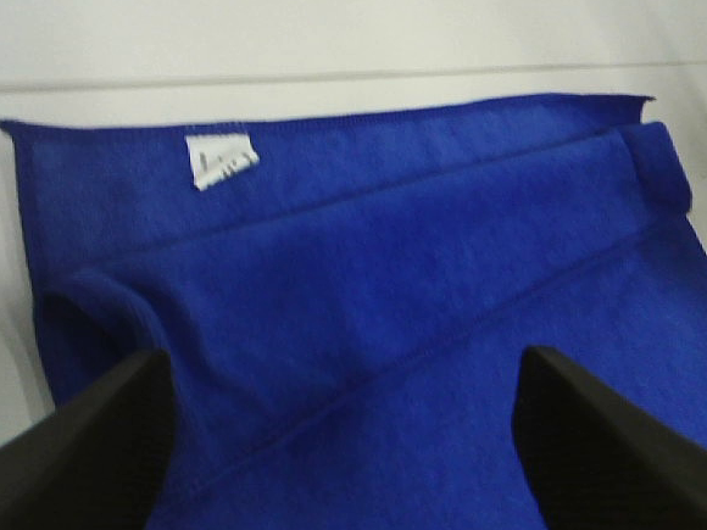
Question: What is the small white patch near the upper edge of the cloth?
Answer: It looks like a tag or label on the cloth.

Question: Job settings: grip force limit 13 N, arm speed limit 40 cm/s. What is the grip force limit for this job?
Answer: The grip force limit is 13 N.

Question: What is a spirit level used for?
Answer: A spirit level is used to check whether a surface is level or upright.

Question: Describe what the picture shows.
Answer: A wrist or gripper camera looks at a folded cloth lying on a light surface, with two blurry dark fingers at the bottom of the view.

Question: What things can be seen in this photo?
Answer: A piece of blue fabric with a small white tag, a pale surface, and two dark gripper fingers are in view.

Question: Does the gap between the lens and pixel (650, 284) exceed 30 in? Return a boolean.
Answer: False

